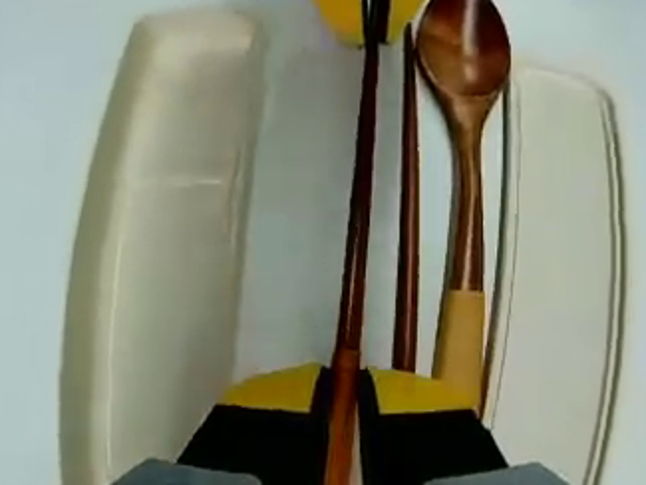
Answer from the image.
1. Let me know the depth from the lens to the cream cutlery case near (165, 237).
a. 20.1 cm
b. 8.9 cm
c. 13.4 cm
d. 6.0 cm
c.
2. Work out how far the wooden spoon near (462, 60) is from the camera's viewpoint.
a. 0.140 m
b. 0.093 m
a.
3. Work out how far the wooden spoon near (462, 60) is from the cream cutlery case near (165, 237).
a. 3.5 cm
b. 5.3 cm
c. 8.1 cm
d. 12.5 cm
d.
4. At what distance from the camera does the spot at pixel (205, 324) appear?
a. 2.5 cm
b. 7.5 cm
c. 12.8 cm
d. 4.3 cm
c.
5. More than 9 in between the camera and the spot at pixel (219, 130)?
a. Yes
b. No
b.
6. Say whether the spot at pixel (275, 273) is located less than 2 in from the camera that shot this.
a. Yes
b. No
b.
